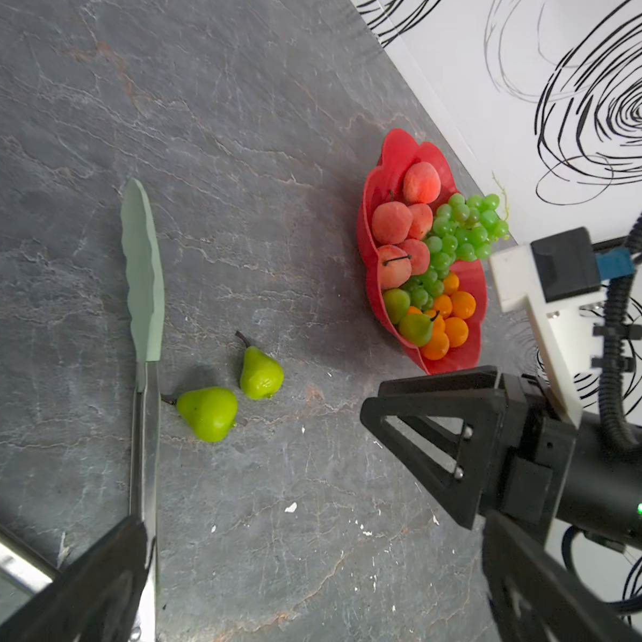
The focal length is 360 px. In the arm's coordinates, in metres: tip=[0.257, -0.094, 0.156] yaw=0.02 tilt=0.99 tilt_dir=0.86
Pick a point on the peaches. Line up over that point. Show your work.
Peaches: at (390, 222)
Spot straight below the gripper: (137, 468)
Error right in the picture ≈ 0.220 m
Error up in the picture ≈ 0.198 m
Picture right, in the arm's axes = (cos(yaw), sin(yaw)) = (cos(0.02), sin(0.02)) = (1.000, 0.020)
Picture up, in the arm's axes = (-sin(yaw), cos(yaw)) = (-0.020, 1.000)
Move = error right × picture right + error up × picture up = 0.220 × (1.000, 0.020) + 0.198 × (-0.020, 1.000) = (0.216, 0.202) m
Goal = tip + move = (0.257, -0.094) + (0.216, 0.202) = (0.473, 0.108) m
Length of the move = √(0.216² + 0.202²) = 0.296 m
Lined up to begin with (within 0.02 m)? 0.296 ≥ 0.02, so no
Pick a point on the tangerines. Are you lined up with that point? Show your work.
Tangerines: at (454, 332)
Spot straight below the gripper: (137, 468)
Error right in the picture ≈ 0.325 m
Error up in the picture ≈ 0.104 m
Picture right, in the arm's axes = (cos(yaw), sin(yaw)) = (cos(0.02), sin(0.02)) = (1.000, 0.020)
Picture up, in the arm's axes = (-sin(yaw), cos(yaw)) = (-0.020, 1.000)
Move = error right × picture right + error up × picture up = 0.325 × (1.000, 0.020) + 0.104 × (-0.020, 1.000) = (0.323, 0.111) m
Goal = tip + move = (0.257, -0.094) + (0.323, 0.111) = (0.580, 0.017) m
Length of the move = √(0.323² + 0.111²) = 0.342 m
Lined up (within 0.02 m)? 0.342 ≥ 0.02, so no
